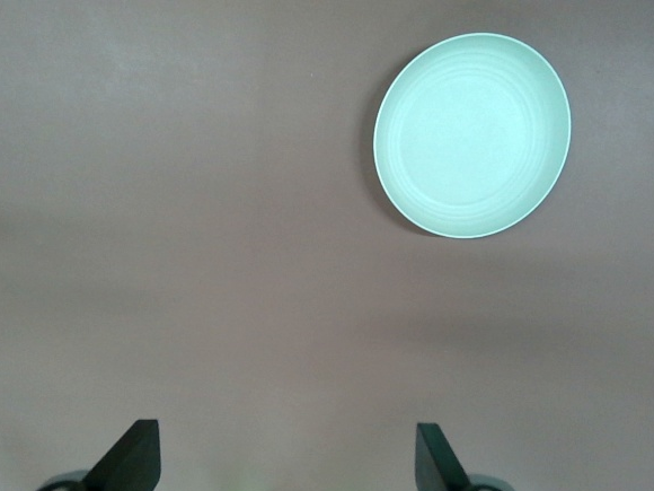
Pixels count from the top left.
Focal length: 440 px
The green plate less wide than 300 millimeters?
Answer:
Yes.
